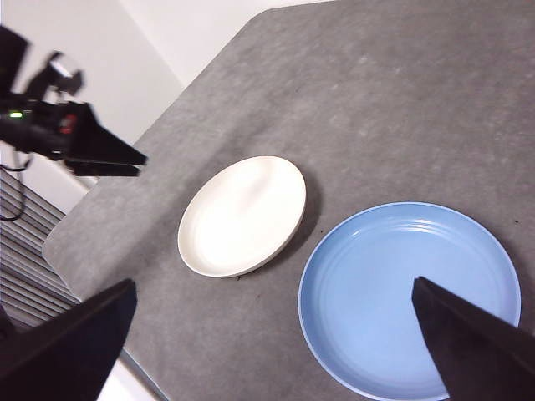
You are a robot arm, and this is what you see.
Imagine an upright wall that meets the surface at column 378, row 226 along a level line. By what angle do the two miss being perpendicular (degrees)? 32
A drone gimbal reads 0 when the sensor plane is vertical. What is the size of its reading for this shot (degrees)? 43
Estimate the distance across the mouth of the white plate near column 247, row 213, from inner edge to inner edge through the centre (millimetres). 188
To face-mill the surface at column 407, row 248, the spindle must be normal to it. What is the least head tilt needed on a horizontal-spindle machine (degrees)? 84
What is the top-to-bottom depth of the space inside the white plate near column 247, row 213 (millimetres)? 18
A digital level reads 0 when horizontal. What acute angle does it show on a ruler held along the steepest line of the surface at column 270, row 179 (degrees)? 20
